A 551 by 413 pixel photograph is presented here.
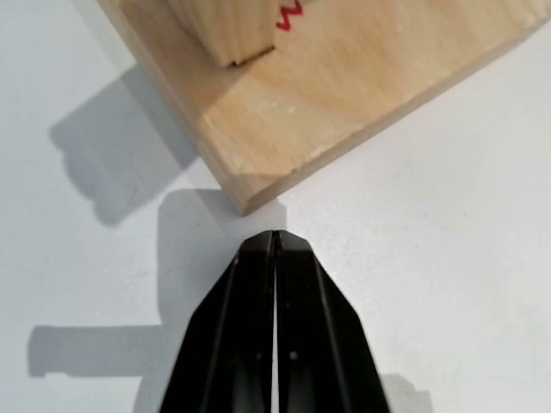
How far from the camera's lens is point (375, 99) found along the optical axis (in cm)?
9.6

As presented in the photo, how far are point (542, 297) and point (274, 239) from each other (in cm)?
12.4

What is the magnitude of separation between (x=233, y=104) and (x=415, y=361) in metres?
0.120

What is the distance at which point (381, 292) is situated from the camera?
0.354 feet

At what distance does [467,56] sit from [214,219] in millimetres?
119

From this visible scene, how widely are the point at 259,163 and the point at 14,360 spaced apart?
0.110 metres

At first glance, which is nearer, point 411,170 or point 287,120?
point 287,120

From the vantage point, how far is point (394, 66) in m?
0.098

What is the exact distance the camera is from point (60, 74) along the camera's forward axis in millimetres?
106

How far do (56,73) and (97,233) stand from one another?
6.9 cm

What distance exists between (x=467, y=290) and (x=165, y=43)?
0.497 ft

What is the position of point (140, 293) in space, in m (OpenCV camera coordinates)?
(-0.050, 0.027, 0.098)

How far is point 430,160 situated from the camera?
0.382ft

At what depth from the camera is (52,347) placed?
92 millimetres

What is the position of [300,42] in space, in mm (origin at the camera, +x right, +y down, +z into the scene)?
(9, -65, 95)

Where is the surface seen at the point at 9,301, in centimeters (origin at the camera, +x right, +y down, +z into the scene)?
(-9.5, 2.9, 9.2)

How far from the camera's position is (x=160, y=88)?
98 mm

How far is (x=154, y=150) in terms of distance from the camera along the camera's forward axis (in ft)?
0.345

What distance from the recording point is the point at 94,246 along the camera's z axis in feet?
0.323

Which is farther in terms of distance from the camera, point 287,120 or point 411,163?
point 411,163
